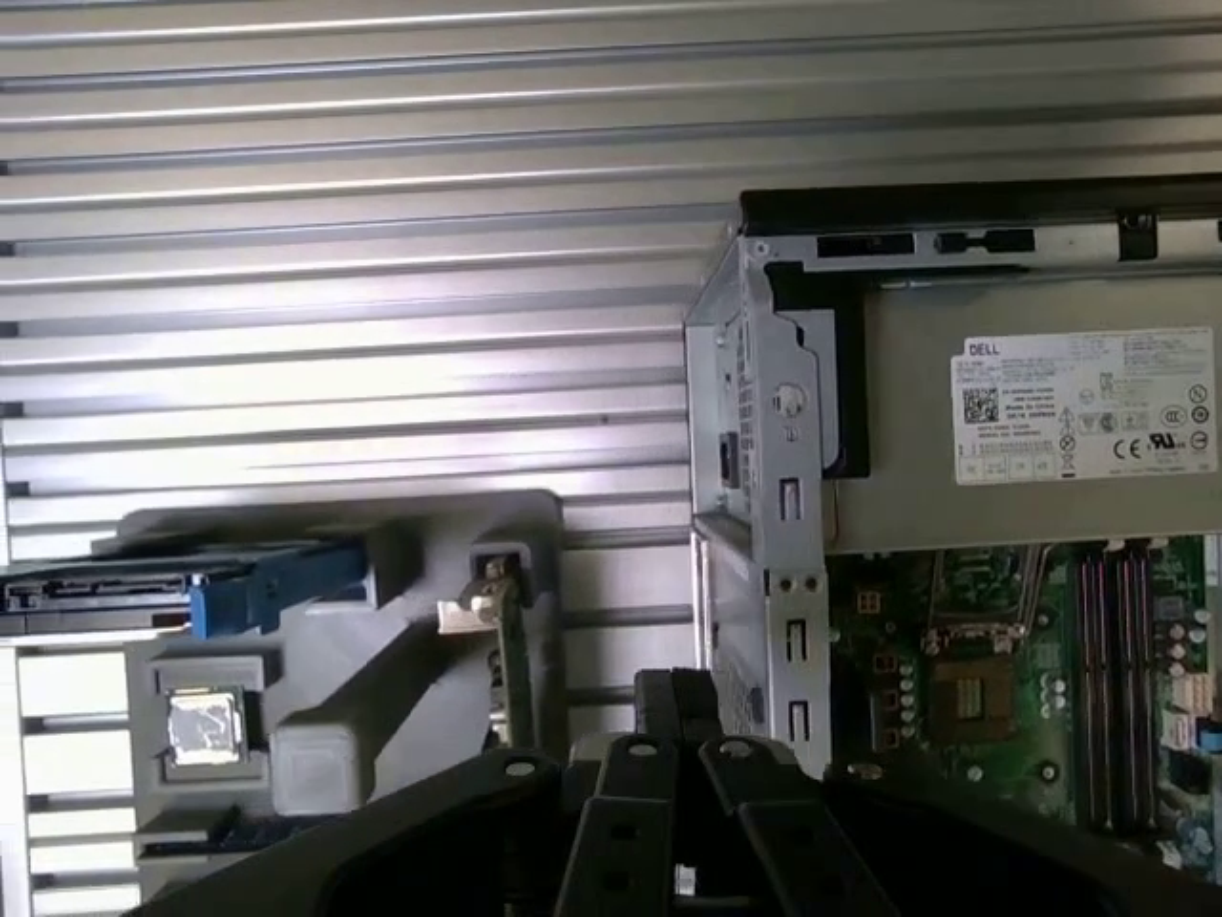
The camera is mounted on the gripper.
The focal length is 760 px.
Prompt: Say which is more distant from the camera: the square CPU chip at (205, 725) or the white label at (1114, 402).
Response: That's the square CPU chip.

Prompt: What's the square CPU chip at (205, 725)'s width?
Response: Approximately 1.4 inches.

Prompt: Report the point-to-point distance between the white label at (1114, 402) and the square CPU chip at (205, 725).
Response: Straight line: 15.6 inches.

